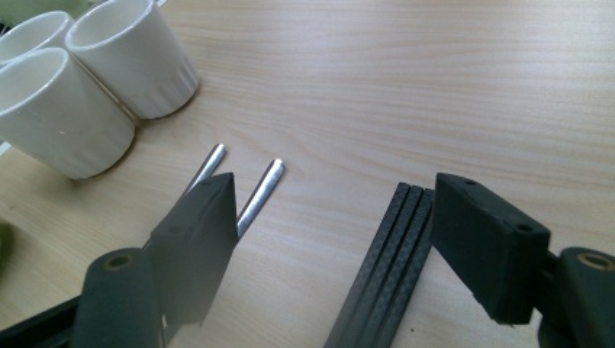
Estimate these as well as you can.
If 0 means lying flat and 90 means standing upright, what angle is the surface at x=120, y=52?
87 deg

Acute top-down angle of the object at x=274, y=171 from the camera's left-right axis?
61 deg

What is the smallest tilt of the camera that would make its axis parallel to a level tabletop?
54 deg

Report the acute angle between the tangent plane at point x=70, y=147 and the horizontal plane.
90 deg

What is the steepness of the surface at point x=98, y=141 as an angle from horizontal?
88 deg

